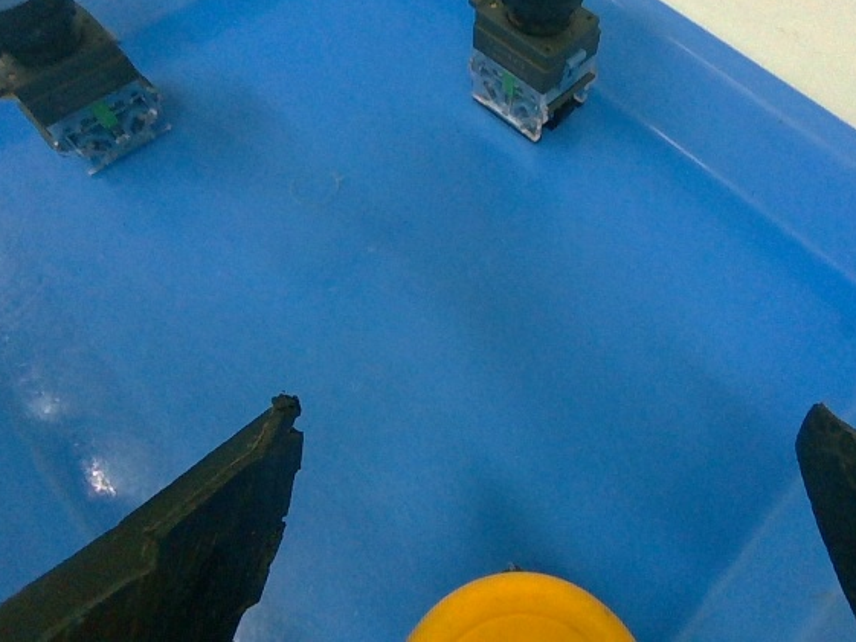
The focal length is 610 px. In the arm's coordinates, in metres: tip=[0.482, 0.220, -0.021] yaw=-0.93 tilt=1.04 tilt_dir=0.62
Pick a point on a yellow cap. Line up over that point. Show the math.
Yellow cap: pixel (522, 609)
Where the gripper would land: (515, 500)
Offset right in the picture ≈ -0.004 m
Offset up in the picture ≈ -0.027 m
Picture right, in the arm's axes = (cos(yaw), sin(yaw)) = (cos(-0.93), sin(-0.93)) = (0.598, -0.802)
Picture up, in the arm's axes = (-sin(yaw), cos(yaw)) = (0.802, 0.598)
Move = offset right × picture right + offset up × picture up = -0.004 × (0.598, -0.802) + (-0.027) × (0.802, 0.598) = (-0.024, -0.013) m
Goal = tip + move = (0.482, 0.220) + (-0.024, -0.013) = (0.458, 0.207) m
Length of the move = √((-0.024)² + (-0.013)²) = 0.027 m
Already lined up (within 0.02 m)? 0.027 ≥ 0.02, so no
